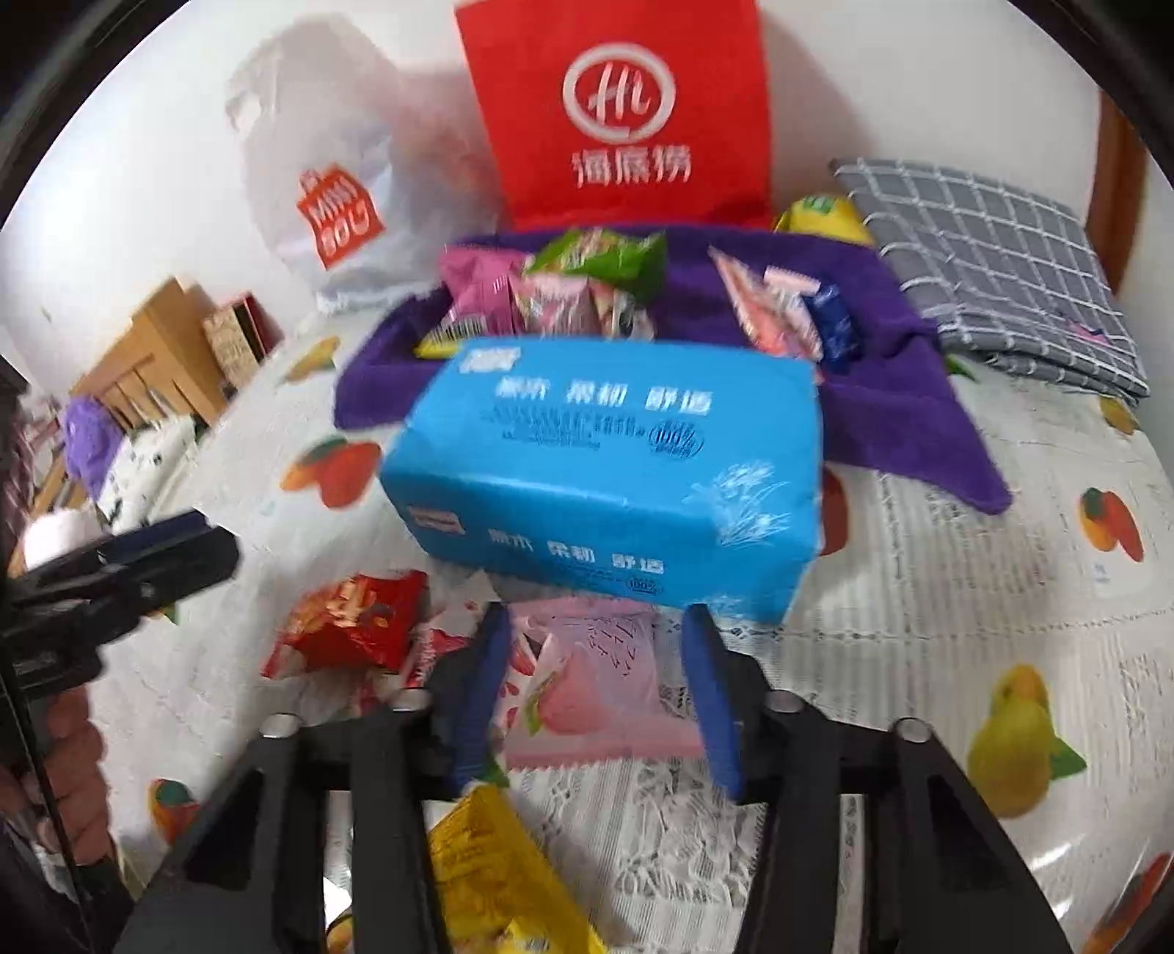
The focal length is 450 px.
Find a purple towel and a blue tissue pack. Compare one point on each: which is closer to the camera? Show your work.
Purple towel: at (894, 415), depth ≈ 16.7 cm
Blue tissue pack: at (650, 472), depth ≈ 13.2 cm
Comparison: 13.2 < 16.7
Answer: blue tissue pack
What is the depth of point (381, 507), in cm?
22.2
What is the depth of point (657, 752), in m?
0.133
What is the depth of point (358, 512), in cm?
22.3
